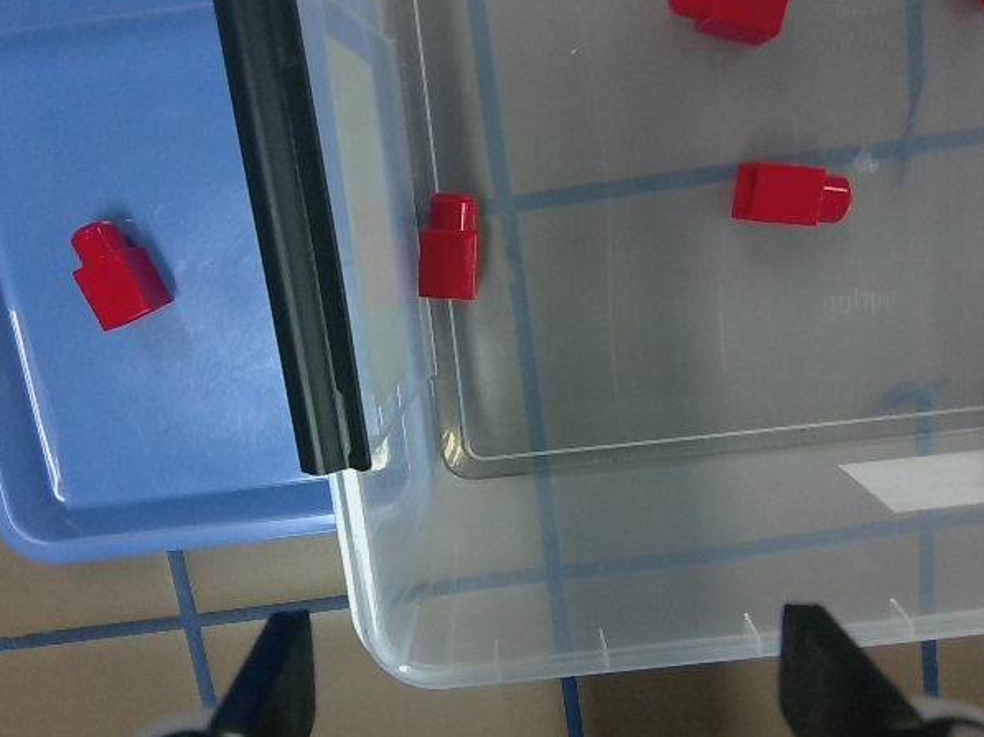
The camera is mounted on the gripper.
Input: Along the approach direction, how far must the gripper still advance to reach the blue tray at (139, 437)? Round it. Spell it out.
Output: twelve inches
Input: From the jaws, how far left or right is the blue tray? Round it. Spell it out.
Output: left: nine inches
